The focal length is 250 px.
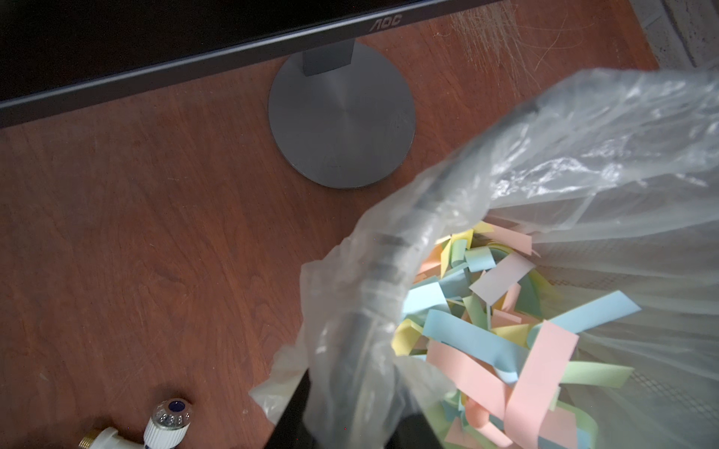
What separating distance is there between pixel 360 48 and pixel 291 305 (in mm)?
328

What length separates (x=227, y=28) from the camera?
0.128 meters

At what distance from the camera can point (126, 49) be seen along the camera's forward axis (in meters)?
0.120

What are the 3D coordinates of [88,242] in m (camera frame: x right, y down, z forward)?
(-0.295, 0.015, 0.279)

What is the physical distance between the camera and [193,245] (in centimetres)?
29.4

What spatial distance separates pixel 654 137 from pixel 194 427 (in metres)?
0.410

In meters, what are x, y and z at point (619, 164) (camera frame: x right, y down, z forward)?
(0.104, -0.023, 0.098)

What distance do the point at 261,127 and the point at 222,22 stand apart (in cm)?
20.3

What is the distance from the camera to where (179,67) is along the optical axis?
0.441ft

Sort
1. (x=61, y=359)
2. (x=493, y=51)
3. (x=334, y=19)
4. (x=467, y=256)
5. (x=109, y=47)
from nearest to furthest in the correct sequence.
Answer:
(x=109, y=47), (x=334, y=19), (x=467, y=256), (x=61, y=359), (x=493, y=51)

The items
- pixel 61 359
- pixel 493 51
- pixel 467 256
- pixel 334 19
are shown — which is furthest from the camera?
pixel 493 51

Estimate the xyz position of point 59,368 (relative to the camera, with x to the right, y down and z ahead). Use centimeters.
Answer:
(-30.9, 13.8, 26.3)

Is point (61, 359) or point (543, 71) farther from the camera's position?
point (543, 71)

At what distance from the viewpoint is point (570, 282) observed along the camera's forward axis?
7.39 inches

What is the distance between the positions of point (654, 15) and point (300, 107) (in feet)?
2.063

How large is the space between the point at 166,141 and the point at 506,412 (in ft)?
1.325

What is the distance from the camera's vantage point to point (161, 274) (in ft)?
0.938

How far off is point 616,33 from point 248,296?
686 mm

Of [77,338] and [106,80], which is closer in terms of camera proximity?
[106,80]

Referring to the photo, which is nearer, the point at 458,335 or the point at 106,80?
the point at 106,80

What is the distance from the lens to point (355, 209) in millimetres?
325

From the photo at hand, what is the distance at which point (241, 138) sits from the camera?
0.314 m

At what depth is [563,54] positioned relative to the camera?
398 mm
